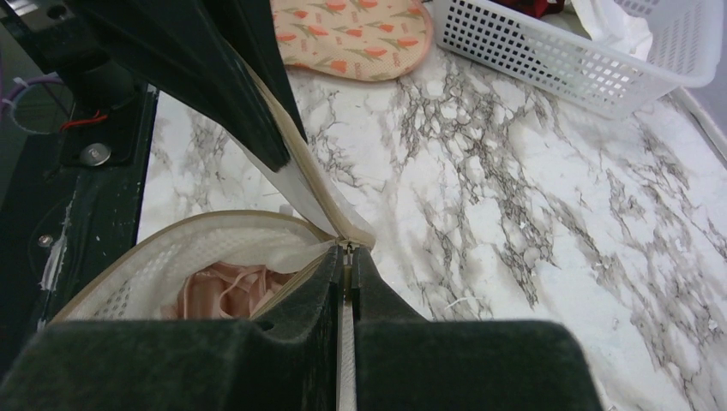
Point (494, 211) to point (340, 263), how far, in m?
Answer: 0.32
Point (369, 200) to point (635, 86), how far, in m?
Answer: 0.34
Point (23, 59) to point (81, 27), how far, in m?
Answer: 0.20
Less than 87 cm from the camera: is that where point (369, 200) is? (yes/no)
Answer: yes
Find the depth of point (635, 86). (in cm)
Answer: 43
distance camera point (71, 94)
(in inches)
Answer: 17
